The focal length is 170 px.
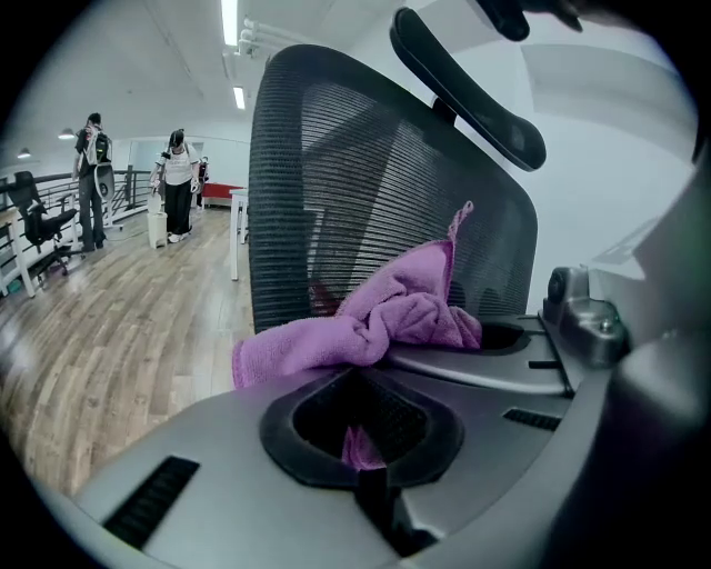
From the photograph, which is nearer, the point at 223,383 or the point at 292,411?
the point at 292,411

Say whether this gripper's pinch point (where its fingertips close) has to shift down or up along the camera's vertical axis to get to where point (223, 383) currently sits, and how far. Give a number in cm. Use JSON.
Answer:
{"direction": "down", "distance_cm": 42.8}

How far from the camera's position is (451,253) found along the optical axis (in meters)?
0.134

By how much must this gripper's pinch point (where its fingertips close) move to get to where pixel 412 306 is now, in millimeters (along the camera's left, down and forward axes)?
(-33, -35, 3)

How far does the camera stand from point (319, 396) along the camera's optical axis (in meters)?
0.071

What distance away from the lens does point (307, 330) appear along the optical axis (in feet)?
0.317

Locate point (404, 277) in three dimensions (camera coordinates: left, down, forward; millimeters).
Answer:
(-38, -2, 123)

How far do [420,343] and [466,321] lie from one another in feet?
0.144

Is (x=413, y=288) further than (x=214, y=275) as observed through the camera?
No

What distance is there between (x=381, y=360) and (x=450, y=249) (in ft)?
0.357

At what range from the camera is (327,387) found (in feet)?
0.252

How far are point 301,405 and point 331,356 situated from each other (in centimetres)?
3.7

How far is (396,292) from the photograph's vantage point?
11.8cm

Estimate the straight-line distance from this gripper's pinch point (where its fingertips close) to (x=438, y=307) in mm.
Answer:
63

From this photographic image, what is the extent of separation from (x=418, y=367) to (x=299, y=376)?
0.072 m

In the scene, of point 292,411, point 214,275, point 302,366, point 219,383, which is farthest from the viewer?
point 214,275

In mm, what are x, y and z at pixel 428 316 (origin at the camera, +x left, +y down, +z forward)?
(-52, 26, 111)

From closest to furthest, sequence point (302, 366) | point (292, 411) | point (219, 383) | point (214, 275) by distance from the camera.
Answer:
point (292, 411)
point (302, 366)
point (219, 383)
point (214, 275)

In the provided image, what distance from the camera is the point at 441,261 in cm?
13.2

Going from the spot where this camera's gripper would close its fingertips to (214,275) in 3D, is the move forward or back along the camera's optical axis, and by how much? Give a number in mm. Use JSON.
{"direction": "forward", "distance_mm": 1190}

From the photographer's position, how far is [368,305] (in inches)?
4.48

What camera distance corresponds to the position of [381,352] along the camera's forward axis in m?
0.102

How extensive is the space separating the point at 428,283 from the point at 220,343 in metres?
1.088

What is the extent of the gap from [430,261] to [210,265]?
2.038m

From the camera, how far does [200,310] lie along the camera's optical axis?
0.894 m

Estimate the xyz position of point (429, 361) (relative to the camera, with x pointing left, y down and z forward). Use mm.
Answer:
(-47, 52, 94)

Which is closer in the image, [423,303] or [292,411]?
[292,411]
